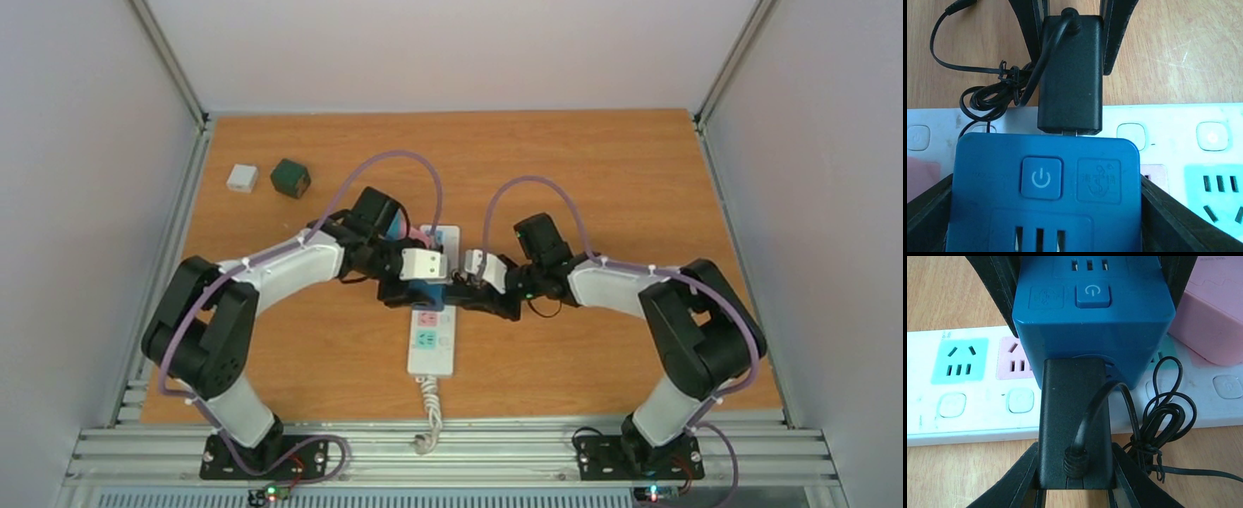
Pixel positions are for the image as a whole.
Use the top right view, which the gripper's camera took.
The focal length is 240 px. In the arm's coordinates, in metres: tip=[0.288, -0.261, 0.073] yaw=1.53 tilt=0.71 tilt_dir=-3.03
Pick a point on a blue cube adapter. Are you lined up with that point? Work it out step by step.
Blue cube adapter: pixel (1045, 184)
Spot straight below the gripper: (1044, 187)
Offset right in the picture ≈ 0.003 m
Offset up in the picture ≈ 0.004 m
Picture right, in the arm's axes = (cos(yaw), sin(yaw)) = (cos(1.53), sin(1.53)) = (0.041, 0.999)
Picture up, in the arm's axes = (-sin(yaw), cos(yaw)) = (-0.999, 0.041)
Move = offset right × picture right + offset up × picture up = 0.003 × (0.041, 0.999) + 0.004 × (-0.999, 0.041) = (-0.004, 0.003) m
New position = tip + move = (0.288, -0.261) + (-0.004, 0.003) = (0.284, -0.258) m
Distance to move = √((-0.004)² + 0.003²) = 0.005 m
Lined up (within 0.02 m)? 0.005 < 0.02, so yes
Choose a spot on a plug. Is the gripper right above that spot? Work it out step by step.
Plug: pixel (1071, 72)
Spot straight below the gripper: (1044, 187)
Offset right in the picture ≈ 0.011 m
Offset up in the picture ≈ 0.043 m
Picture right, in the arm's axes = (cos(yaw), sin(yaw)) = (cos(1.53), sin(1.53)) = (0.041, 0.999)
Picture up, in the arm's axes = (-sin(yaw), cos(yaw)) = (-0.999, 0.041)
Move = offset right × picture right + offset up × picture up = 0.011 × (0.041, 0.999) + 0.043 × (-0.999, 0.041) = (-0.043, 0.013) m
New position = tip + move = (0.288, -0.261) + (-0.043, 0.013) = (0.245, -0.248) m
Distance to move = √((-0.043)² + 0.013²) = 0.045 m
Lined up (within 0.02 m)? 0.045 ≥ 0.02, so no
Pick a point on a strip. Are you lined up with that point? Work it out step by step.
Strip: pixel (1168, 134)
Spot straight below the gripper: (1044, 187)
Offset right in the picture ≈ 0.062 m
Offset up in the picture ≈ 0.026 m
Picture right, in the arm's axes = (cos(yaw), sin(yaw)) = (cos(1.53), sin(1.53)) = (0.041, 0.999)
Picture up, in the arm's axes = (-sin(yaw), cos(yaw)) = (-0.999, 0.041)
Move = offset right × picture right + offset up × picture up = 0.062 × (0.041, 0.999) + 0.026 × (-0.999, 0.041) = (-0.023, 0.063) m
New position = tip + move = (0.288, -0.261) + (-0.023, 0.063) = (0.265, -0.198) m
Distance to move = √((-0.023)² + 0.063²) = 0.067 m
Lined up (within 0.02 m)? 0.067 ≥ 0.02, so no
